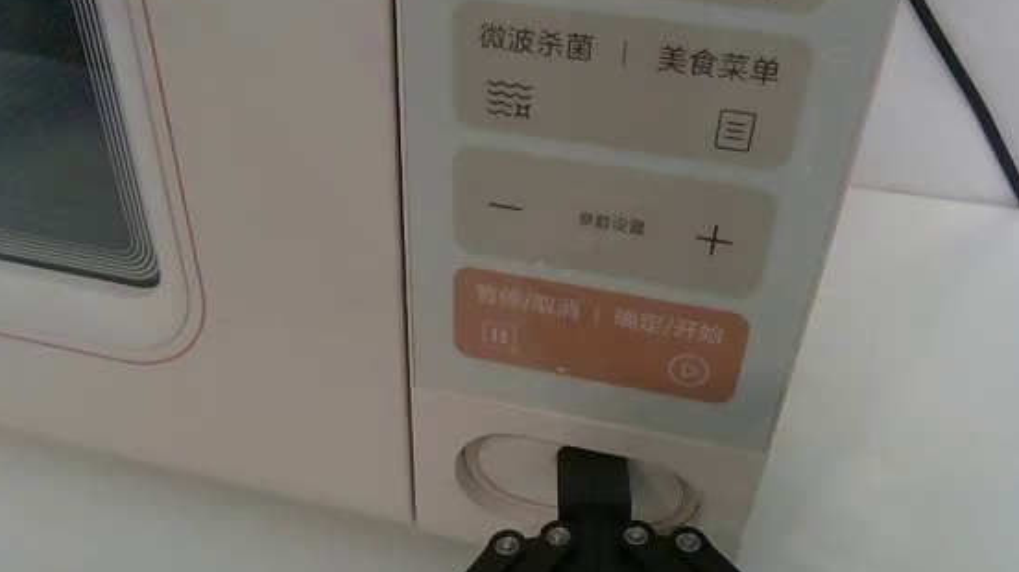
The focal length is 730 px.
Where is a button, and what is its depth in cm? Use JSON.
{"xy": [521, 471], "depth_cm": 17.1}
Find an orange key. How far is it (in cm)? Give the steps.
Location: (597, 336)
Endpoints: (454, 312), (743, 361)
Size in pixels = √((743 − 454)² + (361 − 312)²) = 293 px
Real size ≈ 5.9 cm
Depth = focal length × real size / size in pixels = 730 × 5.9 / 293 = 14.7 cm
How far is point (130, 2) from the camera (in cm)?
13.5
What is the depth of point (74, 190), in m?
0.164
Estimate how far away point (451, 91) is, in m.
0.127
